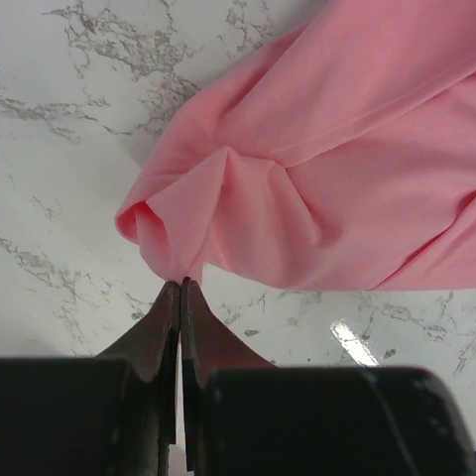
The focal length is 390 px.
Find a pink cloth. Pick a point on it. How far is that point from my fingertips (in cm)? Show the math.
Where the fingertips would meet: pixel (180, 288), depth: about 14.9 cm
Pink cloth: pixel (332, 166), depth: about 21.7 cm
Ahead = object depth - fingertip depth = 21.7 - 14.9 = 6.8 cm
Right of the fingertips: about 8.4 cm
Down from the fingertips: about -6.0 cm
Straight-line distance = sqrt(ahead^2 + right^2 + down^2) = sqrt(6.8^2 + 8.4^2 + (-6.0)^2) = 12.4 cm
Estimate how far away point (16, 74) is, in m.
0.221
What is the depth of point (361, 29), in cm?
18.8
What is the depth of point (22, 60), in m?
0.218
